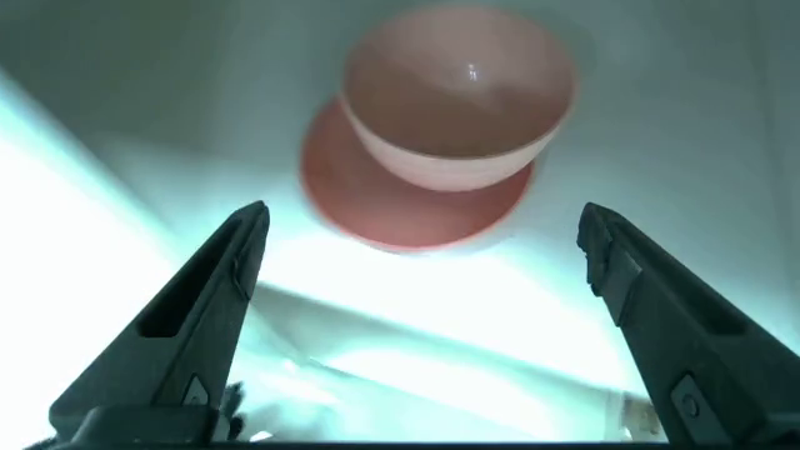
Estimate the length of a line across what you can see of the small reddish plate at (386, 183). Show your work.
Actual span ≈ 13.6 cm
Opposite edges: (303, 157), (500, 219)
Apparent span = √((500 - 303)² + (219 - 157)²) = 207 px
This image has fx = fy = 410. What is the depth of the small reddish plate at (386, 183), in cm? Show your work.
Distance = focal length · actual span / apparent span = 410 · 13.6 / 207 = 26.9 cm
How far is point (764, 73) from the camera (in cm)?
29.1
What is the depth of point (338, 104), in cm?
29.1
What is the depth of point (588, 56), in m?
0.32
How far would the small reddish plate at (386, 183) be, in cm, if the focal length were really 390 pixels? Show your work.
Distance = focal length · actual span / apparent span = 390 · 13.6 / 207 = 25.6 cm
